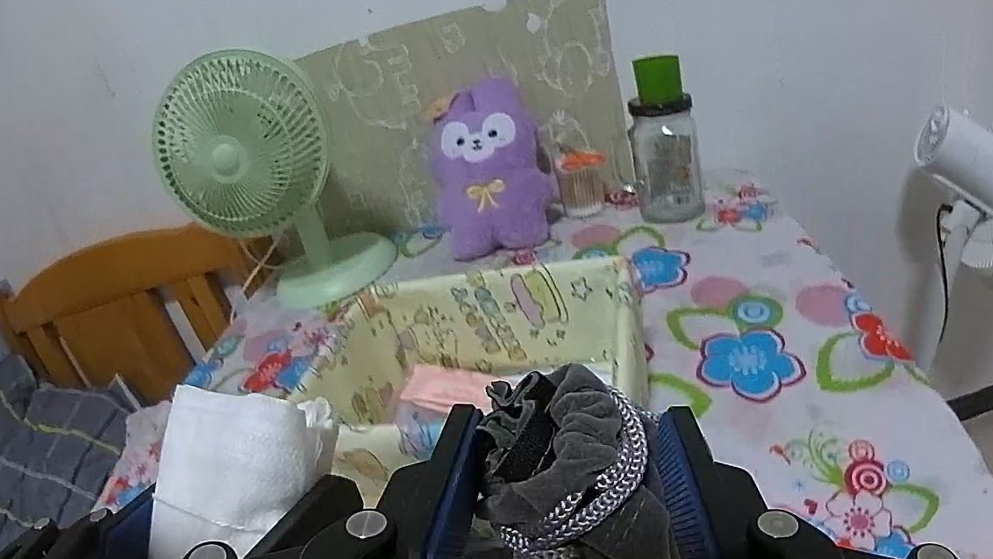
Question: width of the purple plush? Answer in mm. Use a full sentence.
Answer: A gripper closing on the purple plush needs an opening of about 120 mm.

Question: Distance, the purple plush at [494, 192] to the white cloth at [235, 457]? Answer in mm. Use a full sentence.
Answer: The Euclidean distance from the purple plush at [494, 192] to the white cloth at [235, 457] measures 503 mm.

